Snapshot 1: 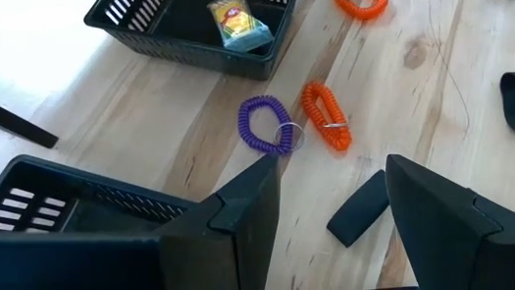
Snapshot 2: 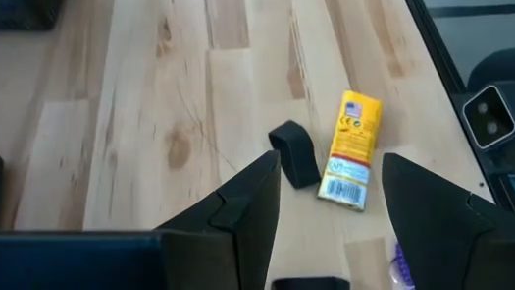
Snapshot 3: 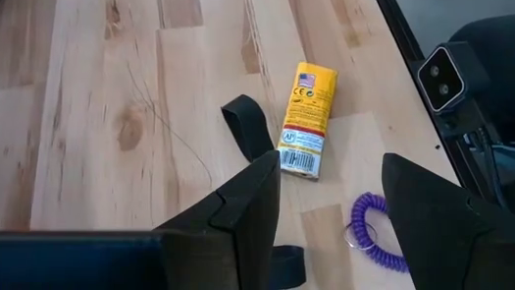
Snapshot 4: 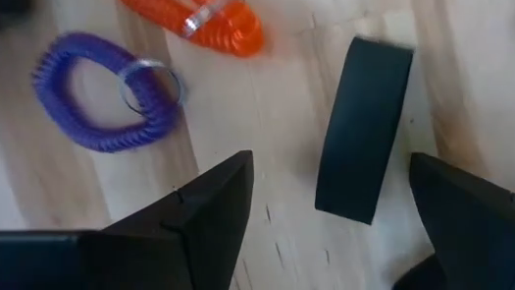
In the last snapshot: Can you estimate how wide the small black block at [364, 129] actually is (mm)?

21mm

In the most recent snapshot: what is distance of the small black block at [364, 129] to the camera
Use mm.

100mm

